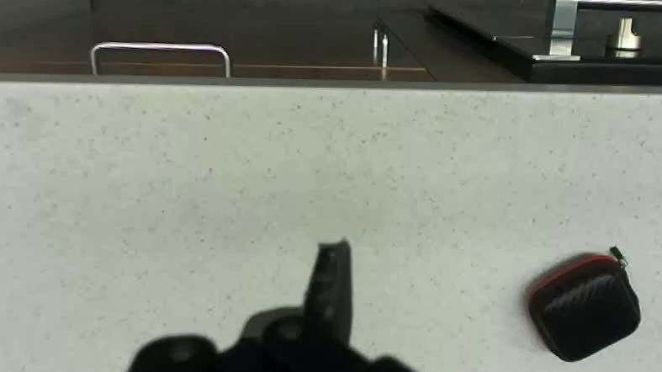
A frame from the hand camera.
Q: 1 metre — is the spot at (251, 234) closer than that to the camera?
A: yes
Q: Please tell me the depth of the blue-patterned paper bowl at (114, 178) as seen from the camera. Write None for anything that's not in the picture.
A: None
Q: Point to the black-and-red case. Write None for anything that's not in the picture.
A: (585, 307)
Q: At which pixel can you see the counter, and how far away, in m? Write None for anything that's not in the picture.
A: (145, 223), 0.431 metres
